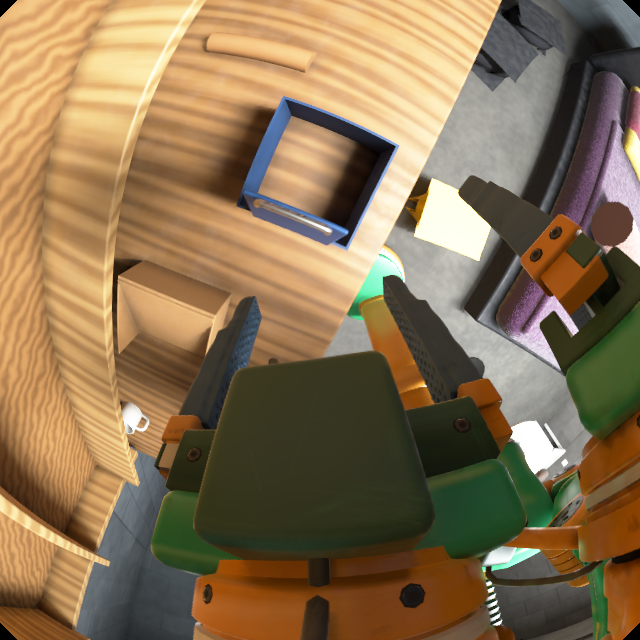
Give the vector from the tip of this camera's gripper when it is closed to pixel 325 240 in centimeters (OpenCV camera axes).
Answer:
(0.7, -9.2, 17.6)

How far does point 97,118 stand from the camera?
0.202 meters

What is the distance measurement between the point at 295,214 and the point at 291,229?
0.110m

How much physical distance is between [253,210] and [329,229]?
121mm

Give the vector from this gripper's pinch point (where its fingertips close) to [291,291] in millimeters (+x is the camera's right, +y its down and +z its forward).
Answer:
(-57, -43, 360)

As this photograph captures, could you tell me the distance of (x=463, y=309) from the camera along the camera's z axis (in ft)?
4.984

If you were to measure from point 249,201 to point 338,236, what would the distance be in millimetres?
109

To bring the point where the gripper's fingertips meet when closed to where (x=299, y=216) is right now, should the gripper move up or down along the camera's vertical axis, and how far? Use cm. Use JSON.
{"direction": "up", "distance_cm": 8.9}

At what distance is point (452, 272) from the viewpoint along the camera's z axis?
4.605 feet

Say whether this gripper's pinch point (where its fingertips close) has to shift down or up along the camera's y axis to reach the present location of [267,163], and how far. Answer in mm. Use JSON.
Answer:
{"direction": "up", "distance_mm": 252}

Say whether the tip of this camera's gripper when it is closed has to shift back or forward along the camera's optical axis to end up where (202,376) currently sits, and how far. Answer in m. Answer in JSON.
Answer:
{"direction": "back", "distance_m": 0.067}

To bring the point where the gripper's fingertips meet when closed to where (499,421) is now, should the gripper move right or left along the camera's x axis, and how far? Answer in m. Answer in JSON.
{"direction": "right", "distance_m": 0.052}

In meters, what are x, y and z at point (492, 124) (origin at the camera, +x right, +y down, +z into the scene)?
(0.956, -1.084, 0.966)

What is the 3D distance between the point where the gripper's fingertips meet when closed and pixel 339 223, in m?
0.339

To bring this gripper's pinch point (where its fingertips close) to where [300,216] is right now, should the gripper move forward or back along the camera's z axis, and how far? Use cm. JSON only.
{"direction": "forward", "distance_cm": 8.3}

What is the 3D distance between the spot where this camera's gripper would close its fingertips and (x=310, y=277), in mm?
353

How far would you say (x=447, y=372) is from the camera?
0.083 m

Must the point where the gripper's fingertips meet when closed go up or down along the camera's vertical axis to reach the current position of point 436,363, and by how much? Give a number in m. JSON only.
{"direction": "down", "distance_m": 0.030}

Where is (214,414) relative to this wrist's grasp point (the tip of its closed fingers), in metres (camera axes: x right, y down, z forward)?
(-0.038, 0.049, -0.082)

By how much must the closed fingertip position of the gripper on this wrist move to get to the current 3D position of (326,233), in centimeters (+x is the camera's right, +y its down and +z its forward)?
(0.6, -7.4, 9.4)
